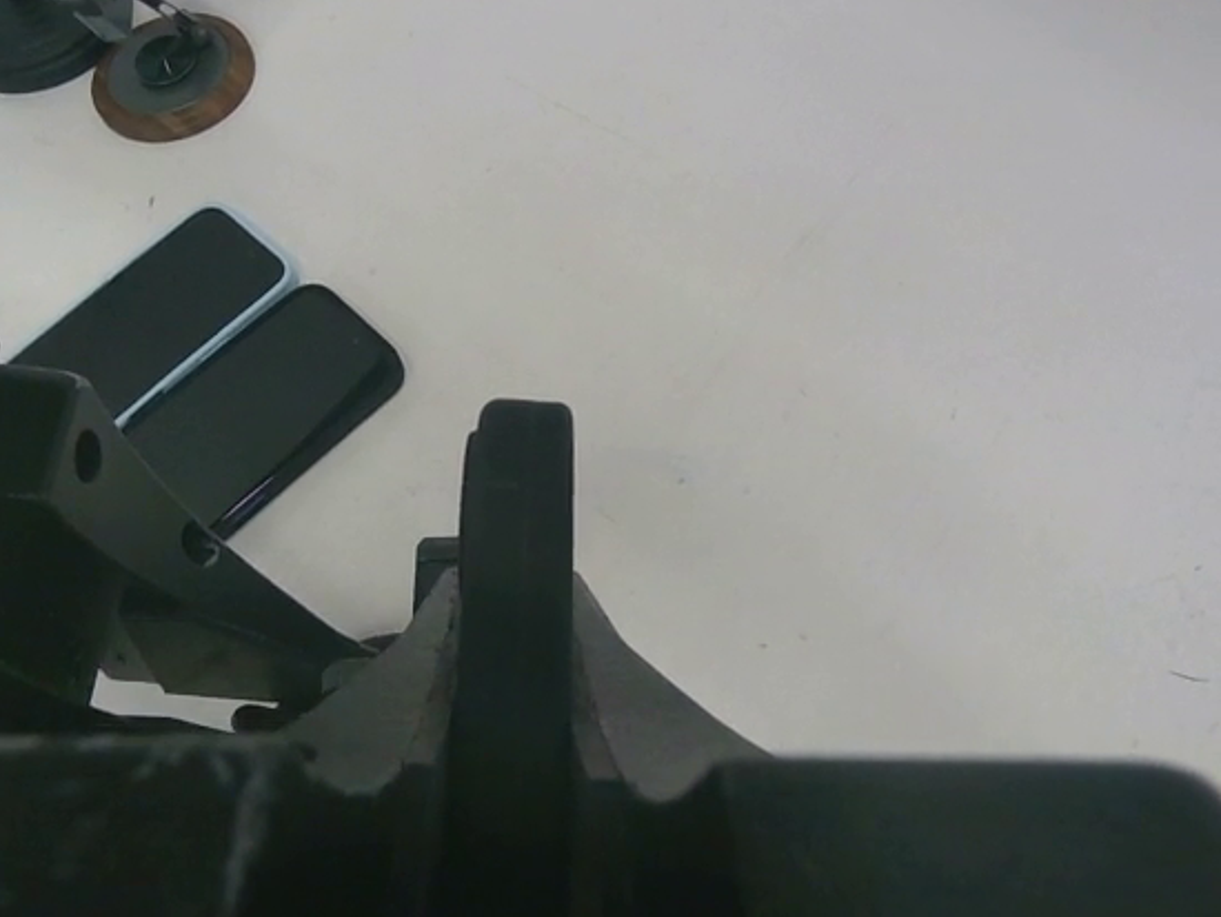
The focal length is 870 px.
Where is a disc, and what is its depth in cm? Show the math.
Pixel: (176, 109)
Edge pixels: (105, 119), (242, 37)
Span in the image = √((242 - 105)² + (119 - 37)²) = 160 px
Real span ≈ 9.0 cm
Depth = focal length × real span / span in the image = 870 × 9.0 / 160 = 48.9 cm
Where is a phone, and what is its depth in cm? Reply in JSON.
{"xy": [212, 276], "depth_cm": 42.3}
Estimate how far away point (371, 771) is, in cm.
6.8
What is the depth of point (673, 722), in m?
0.083
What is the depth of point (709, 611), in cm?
35.2
